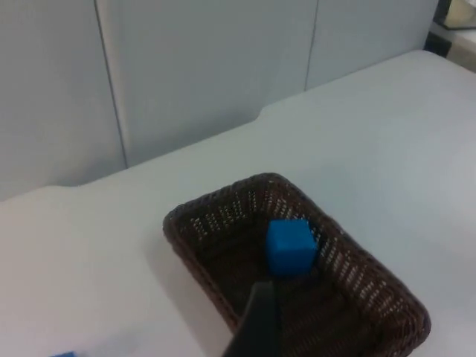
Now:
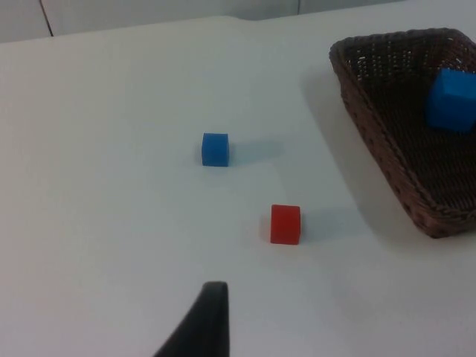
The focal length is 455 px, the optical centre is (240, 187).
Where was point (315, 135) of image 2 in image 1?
[169, 314]
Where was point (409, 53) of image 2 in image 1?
[238, 202]
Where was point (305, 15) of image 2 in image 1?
[134, 168]
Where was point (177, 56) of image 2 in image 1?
[0, 251]
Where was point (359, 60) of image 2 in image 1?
[195, 223]
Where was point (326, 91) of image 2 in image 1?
[171, 255]
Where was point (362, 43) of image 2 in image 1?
[192, 209]
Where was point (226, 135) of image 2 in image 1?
[70, 356]
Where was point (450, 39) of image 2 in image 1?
[271, 181]
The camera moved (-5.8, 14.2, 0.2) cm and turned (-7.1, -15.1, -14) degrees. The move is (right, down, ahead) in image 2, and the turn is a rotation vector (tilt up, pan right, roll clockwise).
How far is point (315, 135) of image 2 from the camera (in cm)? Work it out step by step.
Match in image 1: (169, 314)
Lens distortion: small
Corrected for the turn = (169, 314) rotated by (7.1, 15.1, 14) degrees = (268, 248)
Disparity in y = 248 - 135 = 113 px
Pixels from centre = 248 - 187 = 61 px
Depth = (focal length × move down - pixels from centre × move ahead) / disparity = (455 × 14.2 - 61 × 0.2) / 113 = (6461 - 12.2) / 113 = 6448.8 / 113 = 57.1 cm
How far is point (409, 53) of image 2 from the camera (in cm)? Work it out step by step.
Match in image 1: (238, 202)
Lens distortion: small
Corrected for the turn = (238, 202) rotated by (7.1, 15.1, 14) degrees = (363, 159)
Disparity in y = 159 - 53 = 106 px
Pixels from centre = 159 - 187 = -28 px
Depth = (focal length × move down - pixels from centre × move ahead) / disparity = (455 × 14.2 - (-28) × 0.2) / 106 = (6461 - (-5.6)) / 106 = 6466.6 / 106 = 61.0 cm
